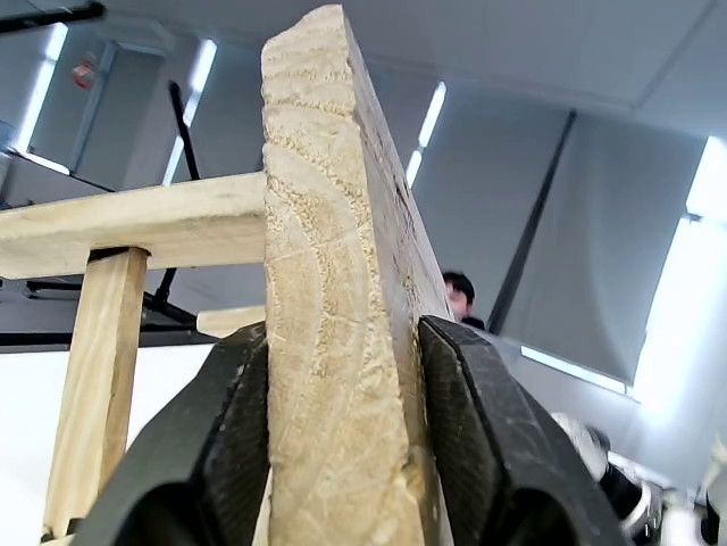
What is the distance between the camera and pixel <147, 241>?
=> 5.3 inches
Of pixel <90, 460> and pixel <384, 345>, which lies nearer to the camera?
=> Pixel <384, 345>
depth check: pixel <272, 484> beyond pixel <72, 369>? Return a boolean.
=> False
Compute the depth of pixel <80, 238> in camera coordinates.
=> 5.3 inches
